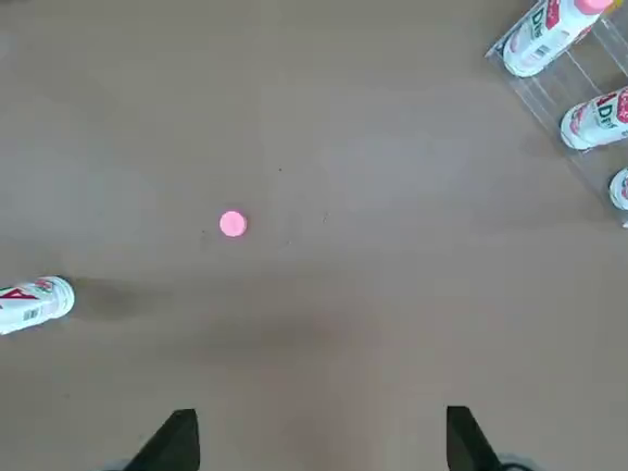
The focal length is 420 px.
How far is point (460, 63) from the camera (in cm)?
62.1
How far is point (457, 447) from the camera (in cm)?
12.3
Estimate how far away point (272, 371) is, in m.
0.69
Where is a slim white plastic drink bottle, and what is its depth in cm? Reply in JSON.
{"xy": [27, 304], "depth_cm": 57.6}
